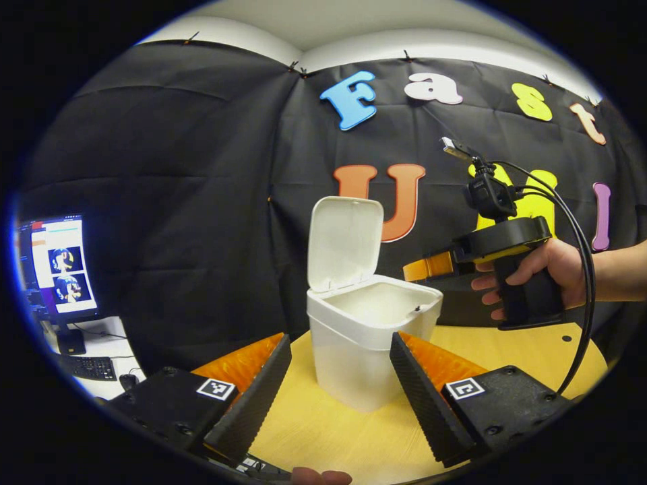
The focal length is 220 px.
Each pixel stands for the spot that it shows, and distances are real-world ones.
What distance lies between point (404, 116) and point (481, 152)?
315 mm

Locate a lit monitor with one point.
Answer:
(60, 266)

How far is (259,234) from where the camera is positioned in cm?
80.1

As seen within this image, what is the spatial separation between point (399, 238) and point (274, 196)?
501 mm

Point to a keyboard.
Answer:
(92, 367)

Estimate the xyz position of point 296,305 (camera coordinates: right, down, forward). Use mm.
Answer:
(-117, 293, 849)

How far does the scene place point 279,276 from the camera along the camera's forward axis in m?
0.85

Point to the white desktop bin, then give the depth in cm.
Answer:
[354,370], 28.2 cm

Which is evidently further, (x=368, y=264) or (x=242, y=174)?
(x=242, y=174)

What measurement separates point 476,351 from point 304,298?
2.177 ft

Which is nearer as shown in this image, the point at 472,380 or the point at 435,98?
the point at 472,380

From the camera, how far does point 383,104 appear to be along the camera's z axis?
64.9 centimetres

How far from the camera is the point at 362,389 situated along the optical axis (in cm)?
28.1

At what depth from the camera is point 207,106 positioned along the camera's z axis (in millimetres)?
554

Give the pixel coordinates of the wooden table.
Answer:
(333, 431)

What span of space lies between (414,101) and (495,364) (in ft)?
3.40

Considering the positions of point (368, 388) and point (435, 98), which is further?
point (435, 98)

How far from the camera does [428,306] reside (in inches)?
11.90

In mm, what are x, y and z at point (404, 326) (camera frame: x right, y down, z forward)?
(106, 128, 253)

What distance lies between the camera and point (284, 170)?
2.624 feet

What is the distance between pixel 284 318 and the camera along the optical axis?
2.896 feet
